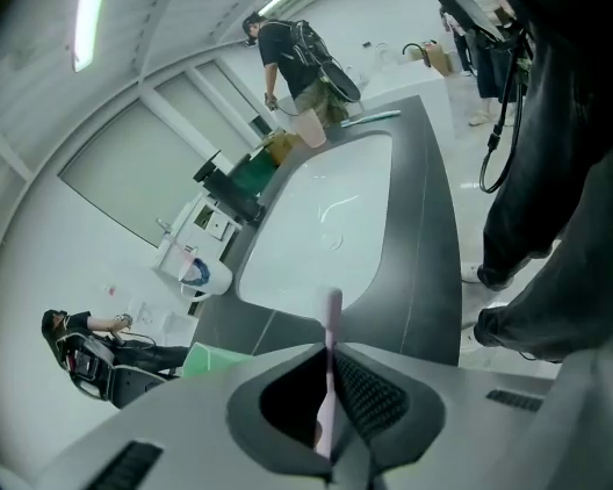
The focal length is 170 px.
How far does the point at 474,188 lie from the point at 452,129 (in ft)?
2.00

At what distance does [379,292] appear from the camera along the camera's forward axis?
0.16 metres

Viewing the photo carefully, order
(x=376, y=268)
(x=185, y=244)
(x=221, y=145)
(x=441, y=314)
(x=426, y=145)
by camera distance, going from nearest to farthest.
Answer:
1. (x=441, y=314)
2. (x=376, y=268)
3. (x=426, y=145)
4. (x=185, y=244)
5. (x=221, y=145)

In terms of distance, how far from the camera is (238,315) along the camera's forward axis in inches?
11.28

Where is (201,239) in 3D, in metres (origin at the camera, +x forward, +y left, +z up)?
(1.987, 1.268, 0.077)

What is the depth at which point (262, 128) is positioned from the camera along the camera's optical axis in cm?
358.9

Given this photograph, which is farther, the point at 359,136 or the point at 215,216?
the point at 215,216

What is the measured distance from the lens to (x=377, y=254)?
0.19 meters

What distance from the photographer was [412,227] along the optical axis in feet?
0.58

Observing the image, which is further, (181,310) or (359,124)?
(181,310)

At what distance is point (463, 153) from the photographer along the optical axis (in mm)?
1135

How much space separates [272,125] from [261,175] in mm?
2058

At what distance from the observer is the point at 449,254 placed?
0.444ft

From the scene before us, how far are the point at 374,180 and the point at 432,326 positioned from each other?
0.783ft

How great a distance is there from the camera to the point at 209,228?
206.6 centimetres

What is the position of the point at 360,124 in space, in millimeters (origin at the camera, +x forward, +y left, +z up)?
(428, -142, 341)

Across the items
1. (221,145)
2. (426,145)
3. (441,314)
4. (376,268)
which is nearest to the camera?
(441,314)

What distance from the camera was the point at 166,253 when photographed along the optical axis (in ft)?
5.44

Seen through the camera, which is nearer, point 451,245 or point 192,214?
point 451,245

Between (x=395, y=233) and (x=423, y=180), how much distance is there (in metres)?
0.10

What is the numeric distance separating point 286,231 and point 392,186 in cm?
21.6

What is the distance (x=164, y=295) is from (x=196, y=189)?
1.62 meters

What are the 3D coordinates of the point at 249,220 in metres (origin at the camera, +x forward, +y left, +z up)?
(0.448, 0.149, 0.065)
